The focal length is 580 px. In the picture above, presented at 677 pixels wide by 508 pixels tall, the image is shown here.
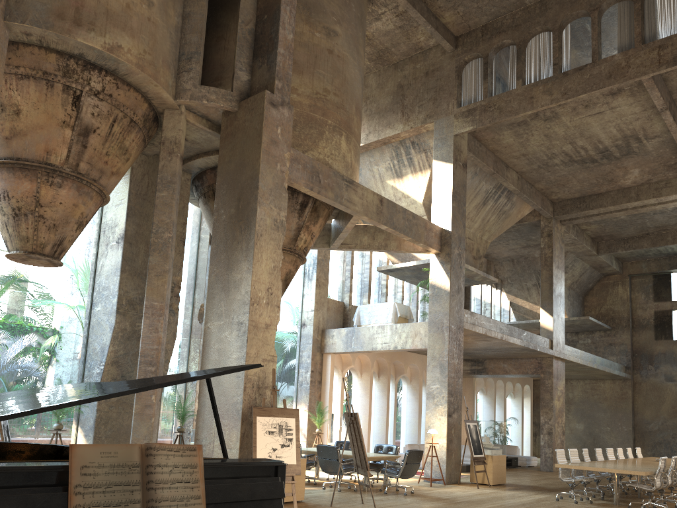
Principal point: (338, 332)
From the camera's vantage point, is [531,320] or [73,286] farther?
[73,286]

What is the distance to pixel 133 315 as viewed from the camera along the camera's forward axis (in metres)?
11.0

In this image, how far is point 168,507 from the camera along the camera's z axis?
1573 millimetres

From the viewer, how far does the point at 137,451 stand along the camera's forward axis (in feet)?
5.15

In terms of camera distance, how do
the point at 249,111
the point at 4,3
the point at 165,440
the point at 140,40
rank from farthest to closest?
the point at 165,440, the point at 249,111, the point at 140,40, the point at 4,3

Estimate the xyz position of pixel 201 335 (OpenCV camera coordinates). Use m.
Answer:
(-3.43, 0.06, 14.58)

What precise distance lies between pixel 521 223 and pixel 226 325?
15.5 m

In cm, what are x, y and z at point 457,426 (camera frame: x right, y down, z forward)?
(294, 232, 1429)

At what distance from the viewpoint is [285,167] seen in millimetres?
9390

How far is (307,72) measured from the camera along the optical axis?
1159 cm

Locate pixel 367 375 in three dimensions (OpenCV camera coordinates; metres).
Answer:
(0.95, 1.38, 18.78)

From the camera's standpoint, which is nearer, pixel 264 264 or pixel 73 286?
pixel 264 264

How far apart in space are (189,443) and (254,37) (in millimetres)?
9077

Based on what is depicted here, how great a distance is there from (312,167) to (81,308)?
37167mm

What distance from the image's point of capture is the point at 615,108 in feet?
47.3

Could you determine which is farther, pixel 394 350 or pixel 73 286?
pixel 73 286

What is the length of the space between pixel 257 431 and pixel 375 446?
5.73 metres

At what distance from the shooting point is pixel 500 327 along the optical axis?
55.9 feet

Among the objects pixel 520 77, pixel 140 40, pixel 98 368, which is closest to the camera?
pixel 140 40

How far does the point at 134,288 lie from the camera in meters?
11.1

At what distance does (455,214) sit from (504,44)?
172 inches

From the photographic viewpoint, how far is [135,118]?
9.29 meters

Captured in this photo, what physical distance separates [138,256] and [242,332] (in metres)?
3.79
